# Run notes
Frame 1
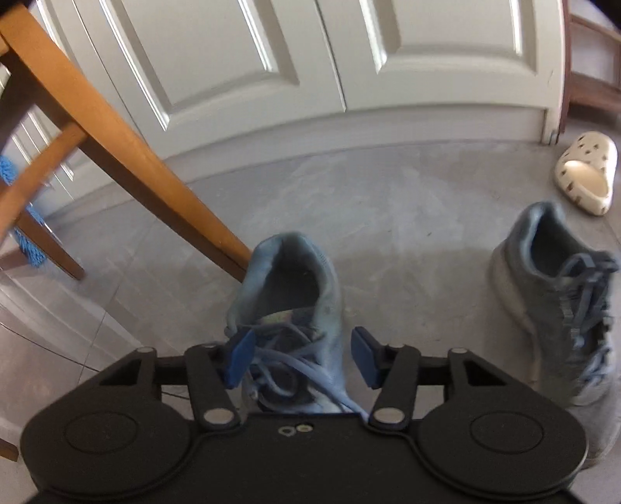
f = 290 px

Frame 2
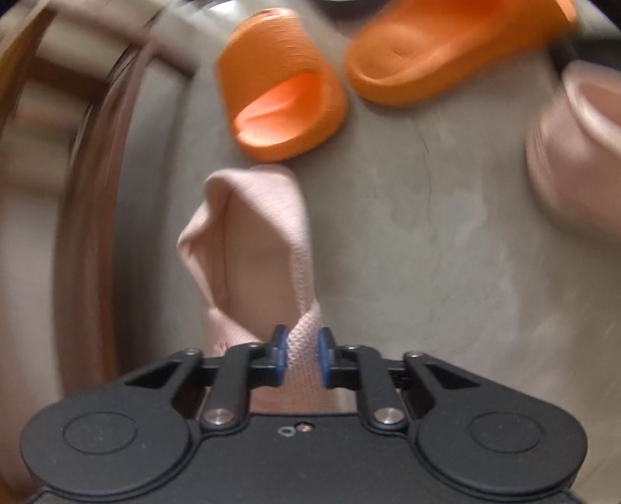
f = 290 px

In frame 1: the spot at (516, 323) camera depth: 8.8 in.
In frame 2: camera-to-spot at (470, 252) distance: 6.9 in.
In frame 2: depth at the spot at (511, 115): 6.3 in.
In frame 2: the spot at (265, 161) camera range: 10.2 in.
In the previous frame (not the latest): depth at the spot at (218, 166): 21.7 in.
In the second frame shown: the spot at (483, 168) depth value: 6.8 in.
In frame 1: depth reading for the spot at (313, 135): 18.6 in.
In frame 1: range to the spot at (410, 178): 15.1 in.
